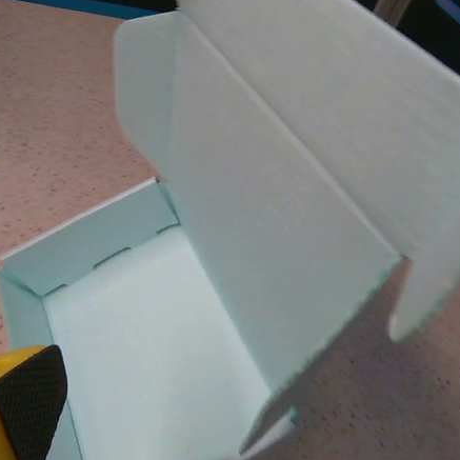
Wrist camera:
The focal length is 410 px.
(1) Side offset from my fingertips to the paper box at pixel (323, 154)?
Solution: Probably 1.6 cm to the right.
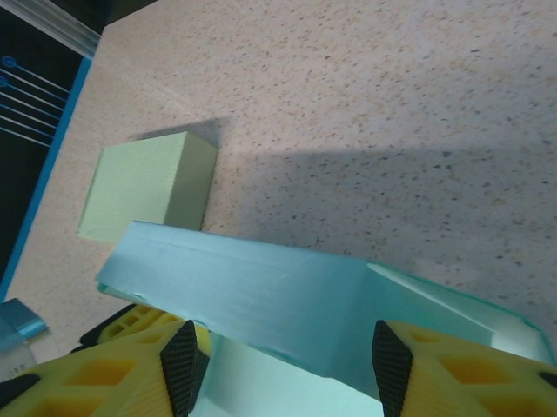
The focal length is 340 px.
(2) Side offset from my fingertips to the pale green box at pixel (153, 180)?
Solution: Probably 11.5 cm to the left.
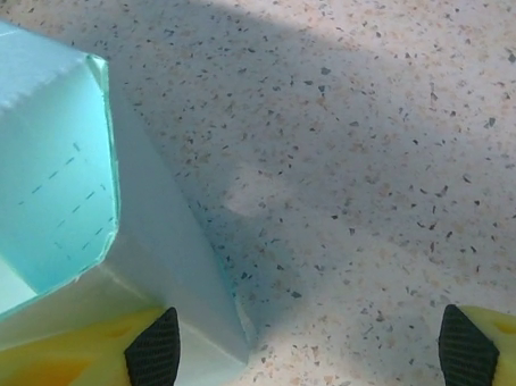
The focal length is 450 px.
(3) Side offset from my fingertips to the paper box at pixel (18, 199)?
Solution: Probably 5.1 cm to the left.
